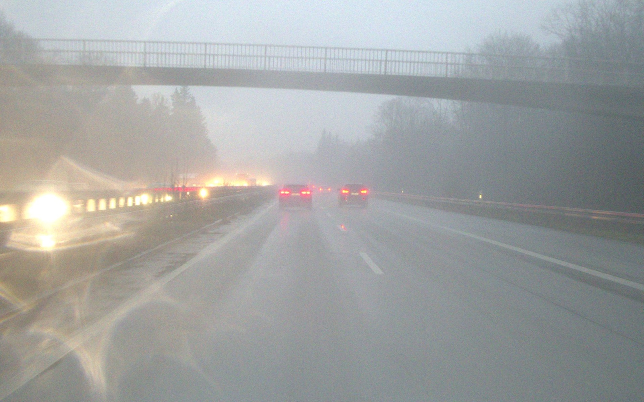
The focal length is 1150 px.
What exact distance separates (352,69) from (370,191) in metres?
34.2

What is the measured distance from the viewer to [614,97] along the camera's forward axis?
43092 mm

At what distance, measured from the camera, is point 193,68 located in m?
42.1

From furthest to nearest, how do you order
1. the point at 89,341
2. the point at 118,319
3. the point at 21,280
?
the point at 21,280 > the point at 118,319 > the point at 89,341

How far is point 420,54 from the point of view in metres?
42.2

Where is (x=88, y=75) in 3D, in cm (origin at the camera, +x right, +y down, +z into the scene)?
(-863, -449, 4274)

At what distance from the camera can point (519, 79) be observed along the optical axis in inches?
1659

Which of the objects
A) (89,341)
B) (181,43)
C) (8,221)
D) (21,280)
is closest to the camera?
(89,341)

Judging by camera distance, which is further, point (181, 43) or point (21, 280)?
point (181, 43)

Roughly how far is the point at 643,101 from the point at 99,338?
35.2 meters

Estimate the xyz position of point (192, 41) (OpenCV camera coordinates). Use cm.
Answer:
(-468, -566, 4210)

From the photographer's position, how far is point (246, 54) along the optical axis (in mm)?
45864

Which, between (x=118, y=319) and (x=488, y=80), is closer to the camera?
(x=118, y=319)

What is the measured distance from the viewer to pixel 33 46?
138ft

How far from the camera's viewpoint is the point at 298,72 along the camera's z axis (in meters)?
42.4

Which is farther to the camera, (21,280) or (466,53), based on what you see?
(466,53)

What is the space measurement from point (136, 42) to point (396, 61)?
9.62m

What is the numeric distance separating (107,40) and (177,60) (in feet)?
8.74

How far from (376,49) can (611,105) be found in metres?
9.15

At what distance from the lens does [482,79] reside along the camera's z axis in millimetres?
42194

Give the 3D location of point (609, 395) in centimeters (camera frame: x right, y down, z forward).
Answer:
(216, 147, 858)

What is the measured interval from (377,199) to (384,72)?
34.2m

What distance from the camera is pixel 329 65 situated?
42.2 metres
